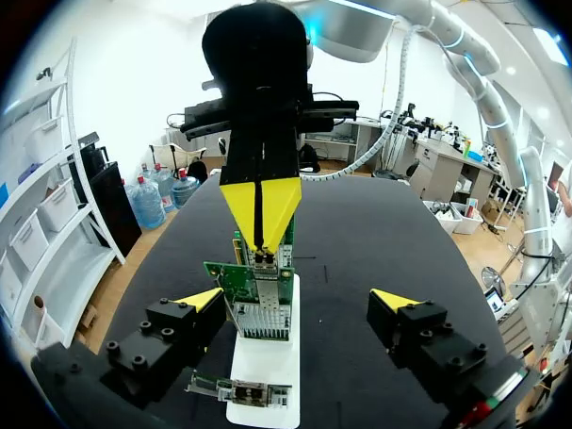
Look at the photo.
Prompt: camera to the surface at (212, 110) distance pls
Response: 14 centimetres.

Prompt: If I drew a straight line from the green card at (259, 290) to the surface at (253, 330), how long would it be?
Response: 8 centimetres.

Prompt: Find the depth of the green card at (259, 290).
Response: 14 centimetres.

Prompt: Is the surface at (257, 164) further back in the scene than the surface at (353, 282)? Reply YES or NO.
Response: NO.

